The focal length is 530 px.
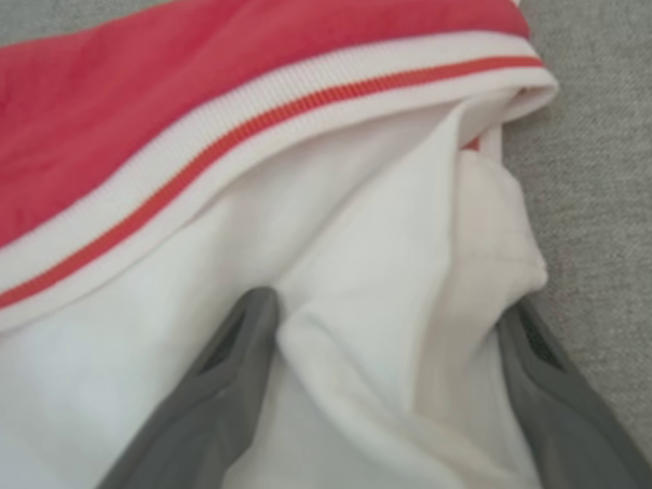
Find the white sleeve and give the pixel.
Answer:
(401, 216)

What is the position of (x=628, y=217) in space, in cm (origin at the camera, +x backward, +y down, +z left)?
(-9.5, -0.6, -5.8)

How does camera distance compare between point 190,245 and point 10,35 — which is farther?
point 10,35

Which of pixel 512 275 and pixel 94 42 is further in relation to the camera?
pixel 94 42

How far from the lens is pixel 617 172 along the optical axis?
10.0cm

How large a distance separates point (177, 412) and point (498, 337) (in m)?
0.053

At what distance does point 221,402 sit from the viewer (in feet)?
0.266

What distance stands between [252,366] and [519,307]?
47 mm

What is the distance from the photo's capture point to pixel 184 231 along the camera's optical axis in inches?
4.11

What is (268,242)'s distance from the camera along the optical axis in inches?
4.13

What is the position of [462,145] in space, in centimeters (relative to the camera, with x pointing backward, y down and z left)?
(-10.1, -1.9, -2.6)

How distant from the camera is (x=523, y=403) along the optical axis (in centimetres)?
7.8

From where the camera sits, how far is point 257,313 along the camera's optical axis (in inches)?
3.84

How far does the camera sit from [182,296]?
102 millimetres

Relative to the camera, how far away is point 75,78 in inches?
5.49

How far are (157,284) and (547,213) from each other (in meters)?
0.076

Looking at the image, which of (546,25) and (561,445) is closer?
(561,445)
